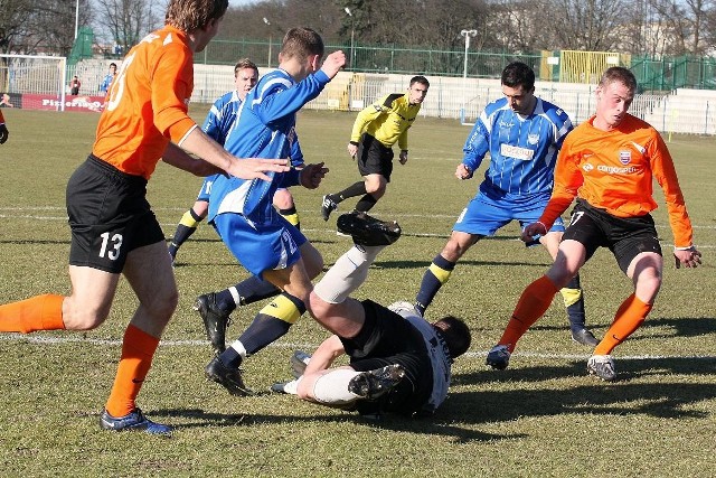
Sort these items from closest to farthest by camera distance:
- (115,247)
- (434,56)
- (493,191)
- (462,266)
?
(115,247) → (493,191) → (462,266) → (434,56)

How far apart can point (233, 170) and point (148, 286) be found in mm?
855

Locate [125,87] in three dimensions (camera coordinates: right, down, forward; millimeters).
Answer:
(-995, -647, 4629)

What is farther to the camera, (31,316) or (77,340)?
(77,340)

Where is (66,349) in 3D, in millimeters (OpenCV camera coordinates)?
(-1740, 661, 6449)

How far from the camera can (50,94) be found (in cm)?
4631

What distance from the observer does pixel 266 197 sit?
5457mm

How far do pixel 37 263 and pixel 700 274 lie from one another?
6.50 meters

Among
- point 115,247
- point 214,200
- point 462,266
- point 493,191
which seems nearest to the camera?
point 115,247

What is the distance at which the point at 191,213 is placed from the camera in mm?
10156

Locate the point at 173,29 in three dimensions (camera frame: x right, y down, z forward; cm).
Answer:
(-80, -90, 467)

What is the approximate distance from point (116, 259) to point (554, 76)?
51.7m

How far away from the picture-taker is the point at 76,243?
4680 mm

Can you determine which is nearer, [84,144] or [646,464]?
[646,464]

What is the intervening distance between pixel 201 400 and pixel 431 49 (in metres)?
54.0

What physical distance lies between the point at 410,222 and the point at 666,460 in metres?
9.86

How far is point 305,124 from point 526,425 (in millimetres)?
35977

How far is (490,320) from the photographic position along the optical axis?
26.7 ft

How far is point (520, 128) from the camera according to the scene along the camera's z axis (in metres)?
8.16

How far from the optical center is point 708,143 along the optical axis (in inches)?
1623

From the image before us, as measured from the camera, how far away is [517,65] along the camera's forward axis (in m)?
7.83

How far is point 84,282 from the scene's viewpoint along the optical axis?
4.67m
